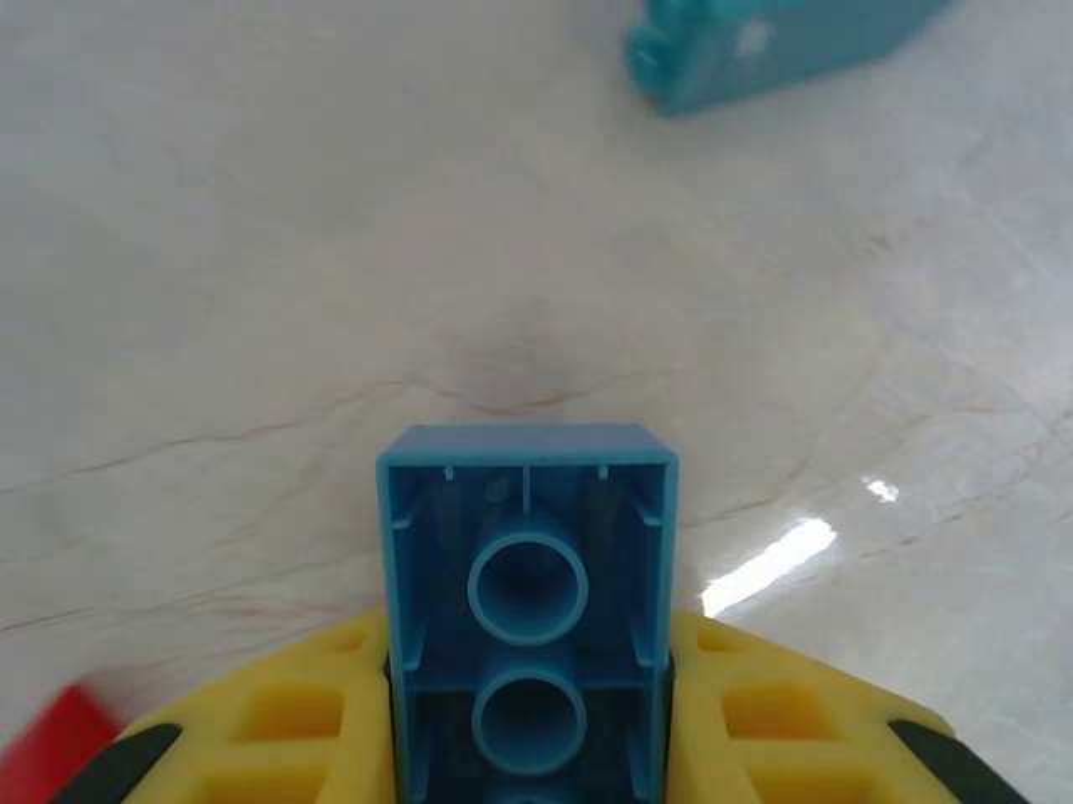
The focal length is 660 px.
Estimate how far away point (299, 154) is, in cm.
10.5
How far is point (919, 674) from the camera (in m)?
0.108
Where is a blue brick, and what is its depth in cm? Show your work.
Pixel: (530, 531)
Endpoints: (389, 614), (668, 614)
Size in the image = 668 − 389 = 279 px
Real size ≈ 3.0 cm
Depth = focal length × real size / size in the image = 660 × 3.0 / 279 = 7.1 cm
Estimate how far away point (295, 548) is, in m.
0.108
